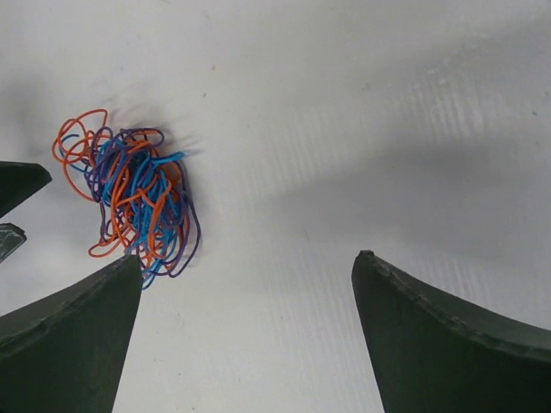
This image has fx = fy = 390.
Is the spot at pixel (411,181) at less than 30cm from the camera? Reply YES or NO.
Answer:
YES
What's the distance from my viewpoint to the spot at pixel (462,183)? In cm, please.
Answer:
Roughly 17.5cm from the viewpoint.
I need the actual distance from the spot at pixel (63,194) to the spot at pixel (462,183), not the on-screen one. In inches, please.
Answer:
~12.3in
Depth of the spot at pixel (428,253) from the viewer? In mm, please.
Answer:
Estimated at 189mm.
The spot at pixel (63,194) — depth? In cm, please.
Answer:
33.4cm, roughly.
